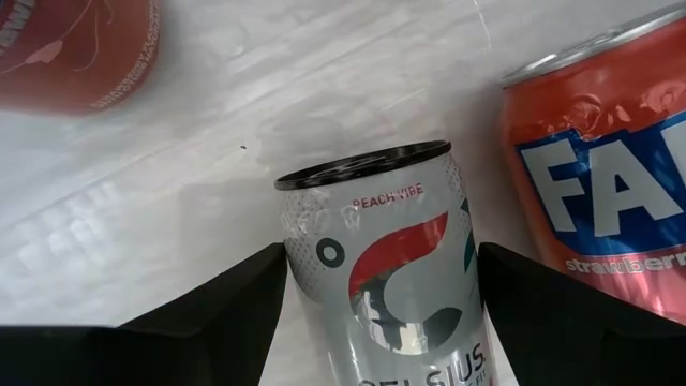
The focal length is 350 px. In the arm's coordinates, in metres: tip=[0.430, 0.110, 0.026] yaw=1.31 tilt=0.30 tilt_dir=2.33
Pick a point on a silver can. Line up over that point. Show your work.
Silver can: at (377, 221)
Going straight down, the gripper lands at: (378, 256)
Offset right in the picture: about -0.007 m
Offset up in the picture: about 0.016 m
Picture right, in the arm's axes = (cos(yaw), sin(yaw)) = (cos(1.31), sin(1.31)) = (0.258, 0.966)
Picture up, in the arm's axes = (-sin(yaw), cos(yaw)) = (-0.966, 0.258)
Move = offset right * picture right + offset up * picture up = -0.007 * (0.258, 0.966) + 0.016 * (-0.966, 0.258) = (-0.017, -0.003) m
New position = tip + move = (0.430, 0.110) + (-0.017, -0.003) = (0.413, 0.107) m
Distance to move = sqrt((-0.017)^2 + (-0.003)^2) = 0.017 m
Already lined up (within 0.02 m)? 0.017 < 0.02, so yes
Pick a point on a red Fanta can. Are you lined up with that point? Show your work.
Red Fanta can: at (594, 119)
Going straight down, the gripper lands at: (378, 256)
Offset right in the picture: about 0.048 m
Offset up in the picture: about 0.040 m
Picture right, in the arm's axes = (cos(yaw), sin(yaw)) = (cos(1.31), sin(1.31)) = (0.258, 0.966)
Picture up, in the arm's axes = (-sin(yaw), cos(yaw)) = (-0.966, 0.258)
Move = offset right * picture right + offset up * picture up = 0.048 * (0.258, 0.966) + 0.040 * (-0.966, 0.258) = (-0.026, 0.057) m
New position = tip + move = (0.430, 0.110) + (-0.026, 0.057) = (0.404, 0.167) m
Distance to move = sqrt((-0.026)^2 + 0.057^2) = 0.063 m
Lined up (within 0.02 m)? 0.063 >= 0.02, so no
